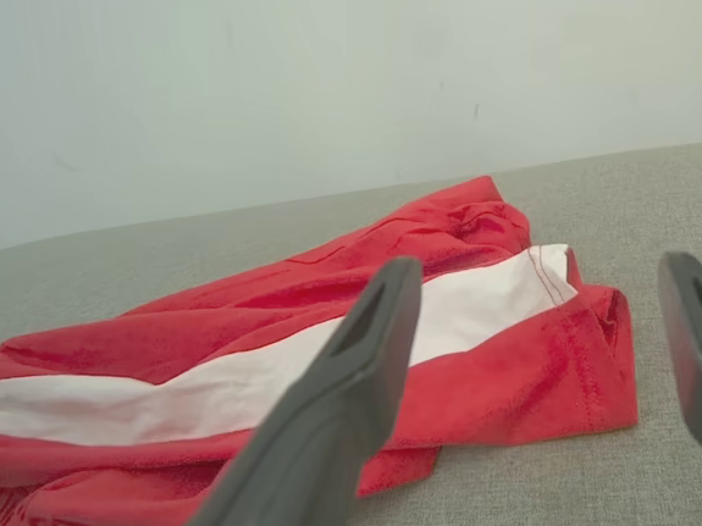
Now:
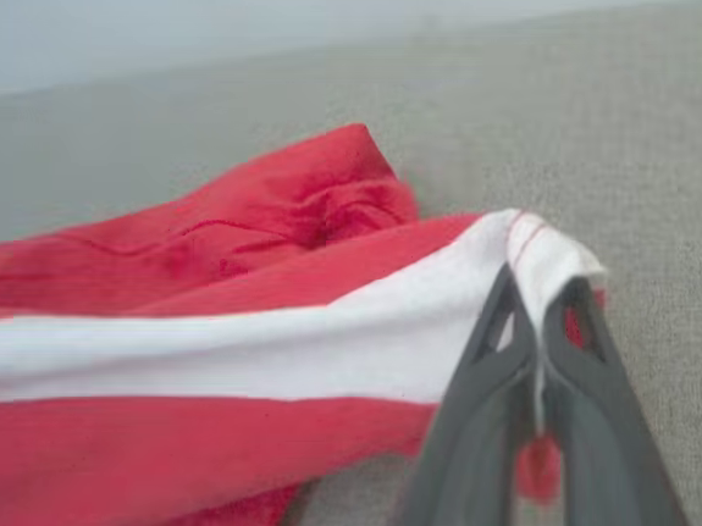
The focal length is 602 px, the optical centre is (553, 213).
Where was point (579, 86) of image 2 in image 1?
[632, 183]
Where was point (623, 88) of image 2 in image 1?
[664, 182]
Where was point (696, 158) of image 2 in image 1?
out of view
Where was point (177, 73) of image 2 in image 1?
[318, 194]
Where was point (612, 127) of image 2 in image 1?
[662, 200]
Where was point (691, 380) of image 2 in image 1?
out of view
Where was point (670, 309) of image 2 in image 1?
out of view
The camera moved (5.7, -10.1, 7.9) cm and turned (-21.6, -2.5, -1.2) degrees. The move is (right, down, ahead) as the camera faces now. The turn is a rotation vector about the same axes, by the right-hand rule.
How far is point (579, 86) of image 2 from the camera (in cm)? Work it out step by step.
In image 1: (632, 183)
Lens distortion: small
Corrected for the turn = (632, 183) rotated by (21.6, 2.5, 1.2) degrees = (671, -60)
Parallax in y = -60 - 86 = -146 px
Pixels from centre = -60 - 213 = -273 px
Depth = (focal length × move down - pixels from centre × move ahead) / parallax = (602 × (-10.1) - (-273) × 7.9) / (-146) = (-6080.2 - (-2156.7)) / (-146) = -3923.5 / (-146) = 26.9 cm
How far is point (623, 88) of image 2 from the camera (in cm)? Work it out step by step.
In image 1: (664, 182)
Lens distortion: small
Corrected for the turn = (664, 182) rotated by (21.6, 2.5, 1.2) degrees = (707, -60)
Parallax in y = -60 - 88 = -148 px
Pixels from centre = -60 - 213 = -273 px
Depth = (focal length × move down - pixels from centre × move ahead) / parallax = (602 × (-10.1) - (-273) × 7.9) / (-148) = (-6080.2 - (-2156.7)) / (-148) = -3923.5 / (-148) = 26.5 cm
